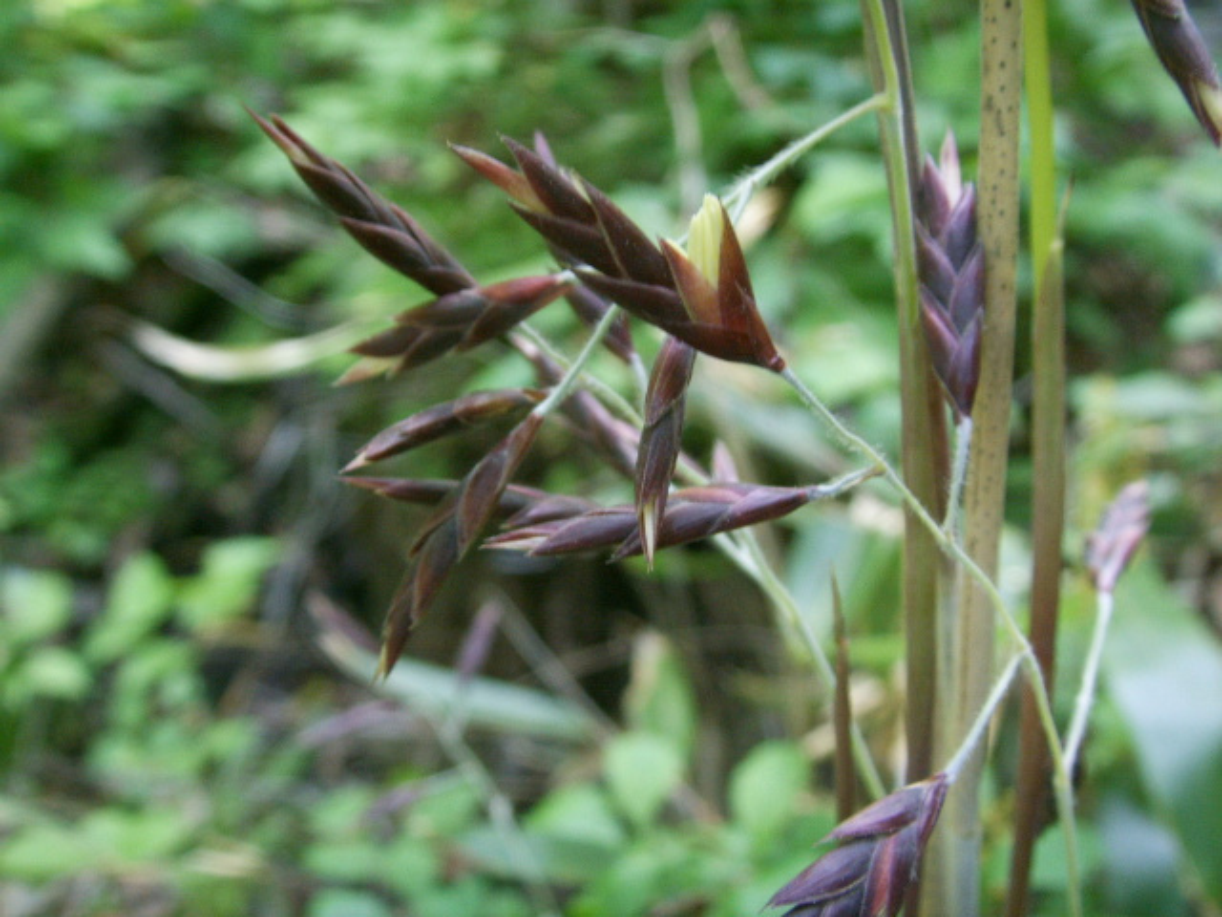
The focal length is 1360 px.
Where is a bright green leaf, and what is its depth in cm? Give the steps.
Location: (132, 608)
Edge pixels: (98, 661), (161, 560)
Span in the image = √((161 − 98)² + (661 − 560)²) = 119 px
Physical span ≈ 3.8 cm
Depth = focal length × physical span ÷ span in the image = 1360 × 3.8 ÷ 119 = 43.4 cm
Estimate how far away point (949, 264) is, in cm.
13.1
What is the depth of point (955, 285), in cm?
13.0
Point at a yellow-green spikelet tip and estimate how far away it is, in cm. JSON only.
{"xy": [707, 239], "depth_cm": 10.8}
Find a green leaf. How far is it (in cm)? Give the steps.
Location: (661, 694)
Edge pixels: (644, 635), (684, 759)
Span in the image = √((684 − 644)² + (759 − 635)²) = 130 px
Physical span ≈ 3.5 cm
Depth = focal length × physical span ÷ span in the image = 1360 × 3.5 ÷ 130 = 36.6 cm
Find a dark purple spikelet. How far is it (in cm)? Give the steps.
Location: (671, 524)
Edge pixels: (484, 543), (854, 482)
Span in the image = √((854 − 484)² + (543 − 482)²) = 375 px
Physical span ≈ 3.3 cm
Depth = focal length × physical span ÷ span in the image = 1360 × 3.3 ÷ 375 = 12.0 cm
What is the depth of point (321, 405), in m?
0.57
